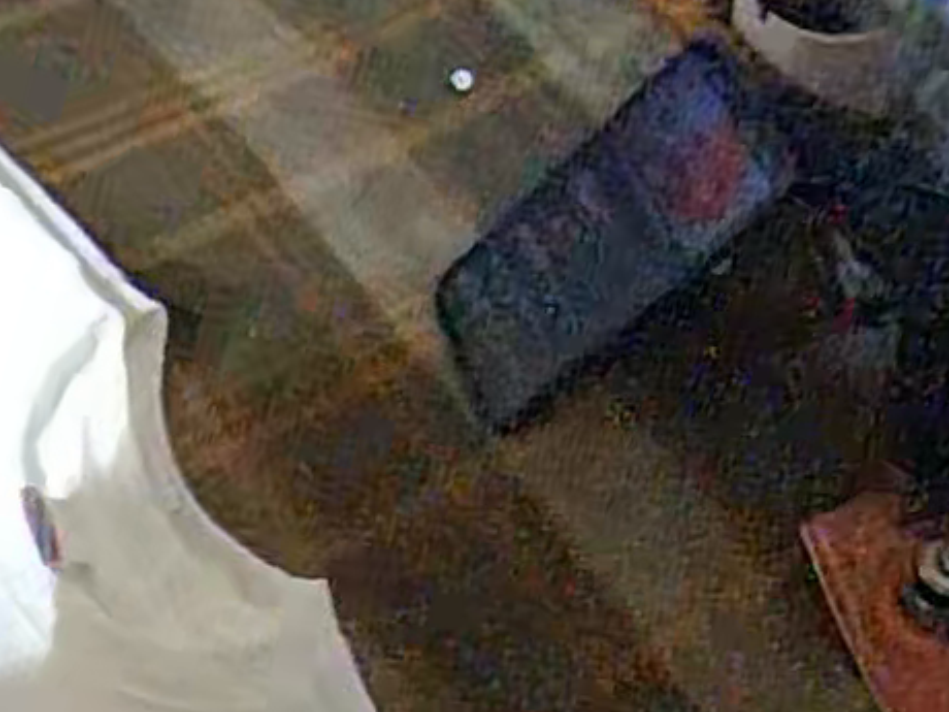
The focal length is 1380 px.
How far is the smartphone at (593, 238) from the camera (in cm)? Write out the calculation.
Edge pixels: (459, 377), (763, 95)
Real span parallel to the image plane: about 17.3 cm
Span in the image = sqrt((763 - 459)^2 + (377 - 95)^2) = 415 px
Depth = focal length * real span / span in the image = 1380 * 17.3 / 415 = 57.5 cm
